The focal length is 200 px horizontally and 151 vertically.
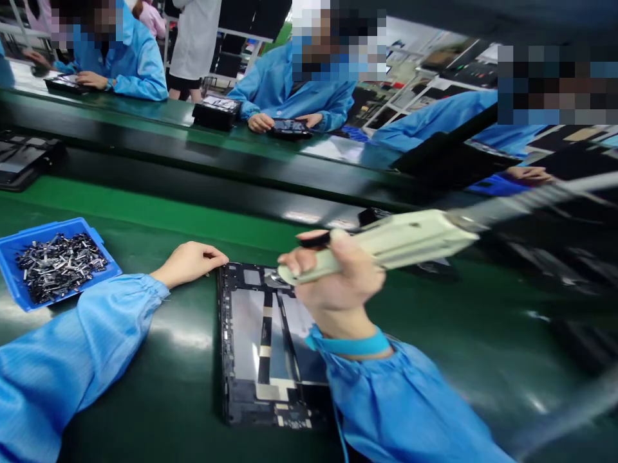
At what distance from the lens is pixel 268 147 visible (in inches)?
36.72

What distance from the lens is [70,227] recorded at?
186 millimetres

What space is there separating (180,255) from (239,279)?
0.376ft

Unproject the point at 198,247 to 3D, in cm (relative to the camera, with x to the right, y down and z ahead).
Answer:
(-14.4, 3.3, 27.8)

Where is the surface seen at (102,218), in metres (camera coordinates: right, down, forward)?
(-0.350, -0.034, 0.260)

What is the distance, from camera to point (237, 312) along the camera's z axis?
0.29 meters

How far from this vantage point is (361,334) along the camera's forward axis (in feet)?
0.81

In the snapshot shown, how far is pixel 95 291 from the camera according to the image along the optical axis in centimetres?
15.1

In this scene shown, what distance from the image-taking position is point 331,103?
3.997ft

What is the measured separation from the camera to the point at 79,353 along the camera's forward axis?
114 mm

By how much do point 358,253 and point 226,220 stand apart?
336 mm

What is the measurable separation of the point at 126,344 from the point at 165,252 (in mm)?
198

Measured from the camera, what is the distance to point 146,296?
0.18 meters

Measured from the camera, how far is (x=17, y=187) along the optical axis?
0.571 feet

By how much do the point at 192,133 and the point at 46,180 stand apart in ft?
2.03

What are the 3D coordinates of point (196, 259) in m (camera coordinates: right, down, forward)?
(-0.137, 0.054, 0.257)

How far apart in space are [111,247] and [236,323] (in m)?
0.26

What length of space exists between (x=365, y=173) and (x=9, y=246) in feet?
4.00
